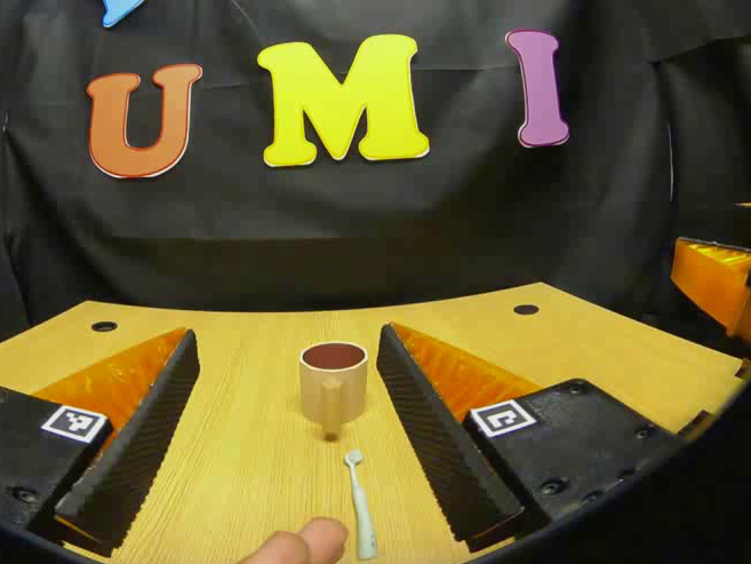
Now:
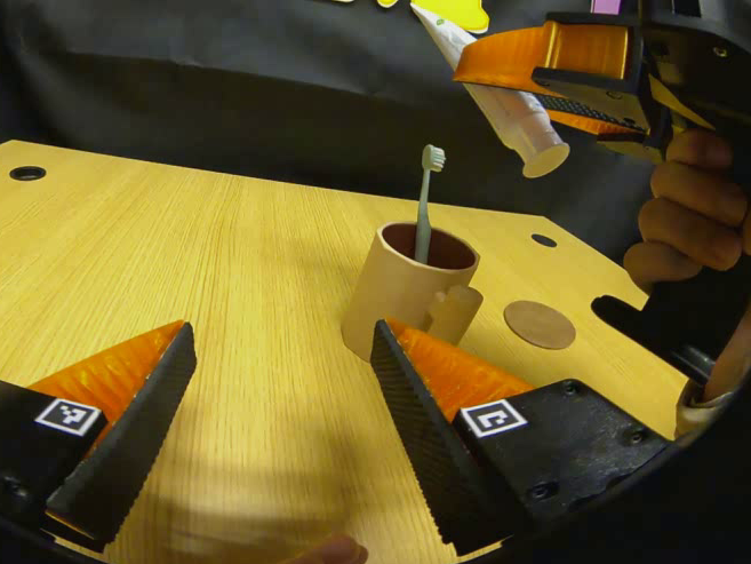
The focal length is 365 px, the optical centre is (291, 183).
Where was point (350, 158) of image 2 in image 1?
[344, 284]
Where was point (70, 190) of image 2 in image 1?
[135, 335]
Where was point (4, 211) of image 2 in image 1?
[86, 353]
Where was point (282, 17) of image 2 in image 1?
[264, 189]
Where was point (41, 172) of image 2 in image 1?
[114, 325]
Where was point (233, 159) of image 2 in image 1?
[255, 300]
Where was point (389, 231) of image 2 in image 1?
[318, 352]
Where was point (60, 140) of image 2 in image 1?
[124, 300]
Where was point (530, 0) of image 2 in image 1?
[463, 102]
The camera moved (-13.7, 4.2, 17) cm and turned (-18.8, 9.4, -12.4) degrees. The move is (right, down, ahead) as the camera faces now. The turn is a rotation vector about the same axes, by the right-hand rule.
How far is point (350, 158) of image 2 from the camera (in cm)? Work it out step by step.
Same point in image 1: (344, 284)
Lens distortion: too large to triangulate
Estimated depth ~ 59.5 cm
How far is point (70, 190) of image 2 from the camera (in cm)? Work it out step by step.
Same point in image 1: (135, 335)
Lens distortion: too large to triangulate
Estimated depth ~ 39.1 cm
